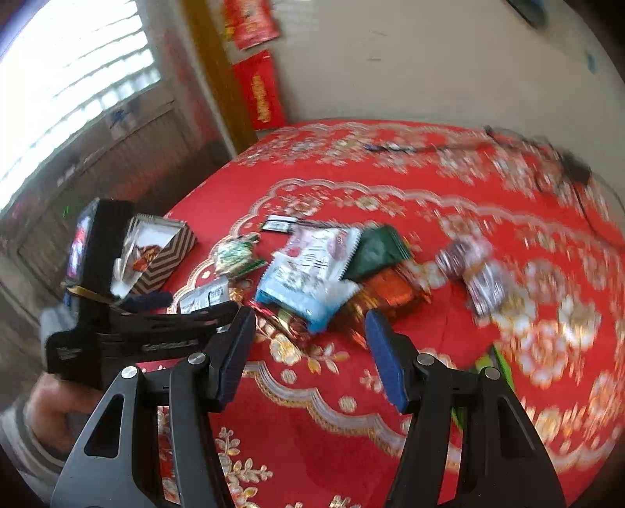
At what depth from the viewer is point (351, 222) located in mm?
275

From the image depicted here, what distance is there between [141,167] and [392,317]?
69.3cm

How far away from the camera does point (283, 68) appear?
0.53 meters

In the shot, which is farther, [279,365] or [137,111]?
[137,111]

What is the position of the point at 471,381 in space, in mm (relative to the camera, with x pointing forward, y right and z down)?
(64, 59, 46)

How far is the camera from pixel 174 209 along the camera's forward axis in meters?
0.44

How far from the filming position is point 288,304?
7.35 inches

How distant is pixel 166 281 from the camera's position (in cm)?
29.0

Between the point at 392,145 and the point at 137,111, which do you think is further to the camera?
the point at 137,111

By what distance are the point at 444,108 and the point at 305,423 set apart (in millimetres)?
622

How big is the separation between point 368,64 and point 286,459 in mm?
692

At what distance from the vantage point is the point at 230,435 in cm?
14.5

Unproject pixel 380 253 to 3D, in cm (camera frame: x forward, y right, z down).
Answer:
(21.8, 6.6, -0.3)

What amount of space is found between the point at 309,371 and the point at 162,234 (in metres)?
0.36

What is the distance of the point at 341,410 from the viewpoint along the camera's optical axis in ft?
0.48

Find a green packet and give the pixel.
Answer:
(496, 363)

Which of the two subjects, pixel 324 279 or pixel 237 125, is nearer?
pixel 324 279

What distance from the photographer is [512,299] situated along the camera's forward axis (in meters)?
0.16
